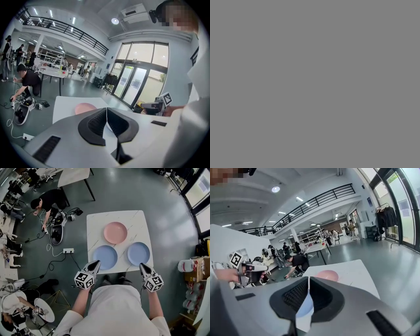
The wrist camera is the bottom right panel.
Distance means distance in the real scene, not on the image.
Q: What distance separates pixel (351, 268) from pixel (310, 261)?
A: ~2.63 metres
Q: what depth is pixel (327, 254) at
A: ~3.30 metres
Q: Which is more close to camera, pixel (319, 201) or pixel (351, 268)?
A: Pixel (351, 268)
Q: which is deeper pixel (284, 271) or pixel (306, 210)
A: Pixel (306, 210)
Q: What depth would a depth sensor at the camera report for pixel (310, 261)?
A: ~3.10 metres
Q: Looking at this photo, what's the depth of pixel (362, 244)?
A: ~2.76 metres
Q: How far is pixel (306, 210) to pixel (327, 254)?
A: ~3.43 metres
Q: Can you estimate how far pixel (319, 201) is from pixel (362, 244)?
A: ~3.78 metres
